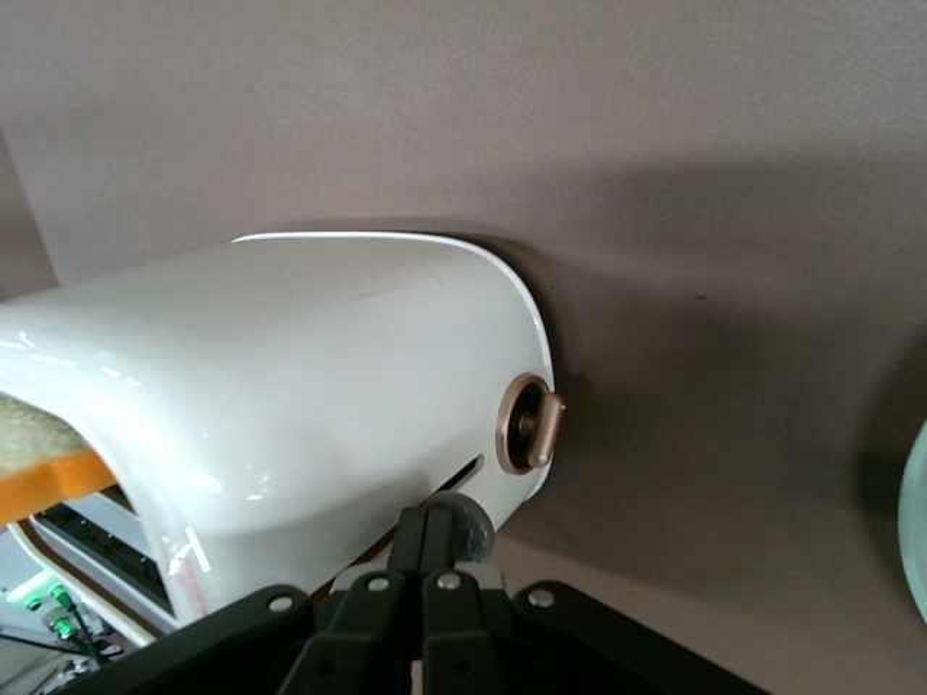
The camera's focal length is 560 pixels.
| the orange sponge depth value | 0.16 m |
